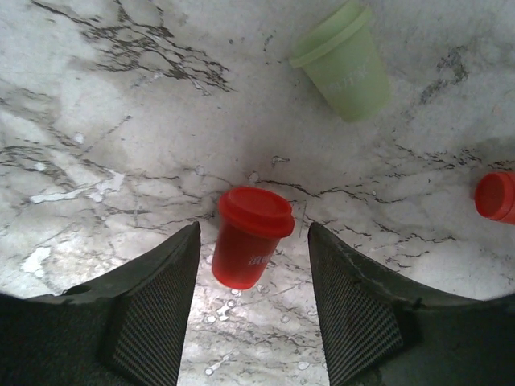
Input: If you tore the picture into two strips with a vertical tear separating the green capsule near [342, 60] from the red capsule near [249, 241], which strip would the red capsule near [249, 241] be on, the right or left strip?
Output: Left.
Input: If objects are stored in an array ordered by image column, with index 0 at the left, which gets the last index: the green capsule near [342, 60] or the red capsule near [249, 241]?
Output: The green capsule.
